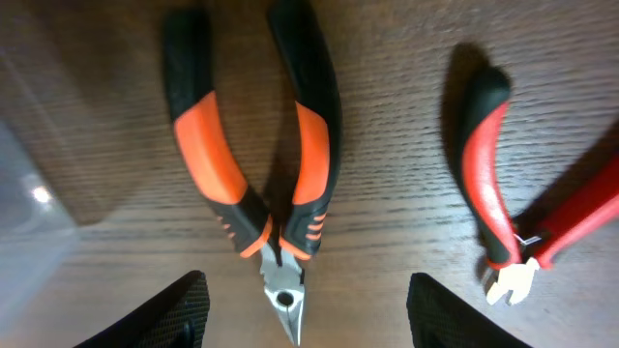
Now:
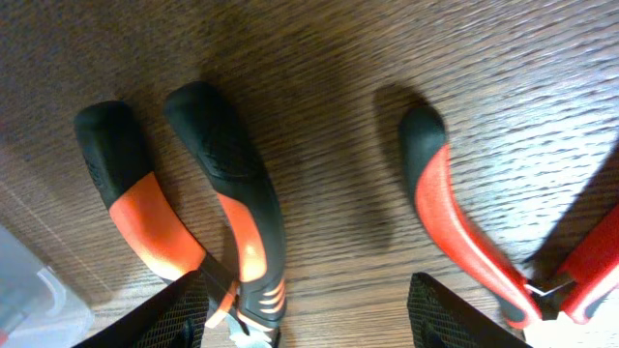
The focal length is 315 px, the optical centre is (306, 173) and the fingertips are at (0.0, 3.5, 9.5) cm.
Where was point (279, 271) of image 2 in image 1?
[328, 199]
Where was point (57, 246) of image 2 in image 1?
[57, 151]
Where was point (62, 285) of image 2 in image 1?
[47, 199]
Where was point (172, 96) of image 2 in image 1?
[277, 4]
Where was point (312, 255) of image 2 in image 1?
[342, 193]
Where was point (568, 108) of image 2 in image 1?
[589, 92]
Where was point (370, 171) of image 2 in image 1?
[422, 119]
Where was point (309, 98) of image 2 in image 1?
[394, 40]
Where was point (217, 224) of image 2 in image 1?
[258, 150]
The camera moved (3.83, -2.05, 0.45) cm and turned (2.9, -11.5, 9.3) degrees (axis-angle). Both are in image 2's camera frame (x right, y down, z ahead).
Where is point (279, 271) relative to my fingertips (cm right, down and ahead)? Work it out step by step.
Same point in image 1: (328, 199)
Lens distortion: small
Corrected for the turn = (328, 199) rotated by (-2.9, 11.5, -9.3) degrees = (399, 207)
Disparity in x = 399 − 279 = 120 px
Pixels from centre = 399 − 306 = 93 px
Depth = (focal length × move right − pixels from centre × move ahead) / disparity = (315 × 3.83 − 93 × 0.45) / 120 = (1206.45 − 41.85) / 120 = 1164.6 / 120 = 9.7 cm
Right of the camera = (x − centre x) × depth / focal length = (279 − 306) × 9.7 / 315 = -0.8 cm
Down from the camera = (y − centre y) × depth / focal length = (271 − 173) × 9.7 / 315 = 3.0 cm
Offset = (right, down, depth) − fingertips = (-0.8, 3.0, 9.7) − (0.0, 3.5, 9.5) = (-0.8, -0.5, 0.2) cm
Would the fingertips close on that exact spot? yes
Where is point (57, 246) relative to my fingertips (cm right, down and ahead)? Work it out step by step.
Same point in image 1: (57, 151)
Lens distortion: small
Corrected for the turn = (57, 151) rotated by (-2.9, 11.5, -9.3) degrees = (147, 200)
Disparity in x = 147 − 57 = 90 px
Pixels from centre = 147 − 306 = -159 px
Depth = (focal length × move right − pixels from centre × move ahead) / disparity = (315 × 3.83 − (-159) × 0.45) / 90 = (1206.45 − (-71.55)) / 90 = 1278 / 90 = 14.2 cm
Right of the camera ≈ -11.4 cm
Down from the camera ≈ 3.3 cm
Offset = (right, down, depth) − fingertips = (-11.4, 3.3, 14.2) − (0.0, 3.5, 9.5) = (-11.4, -0.2, 4.7) cm
Would the fingertips close on that exact spot? no
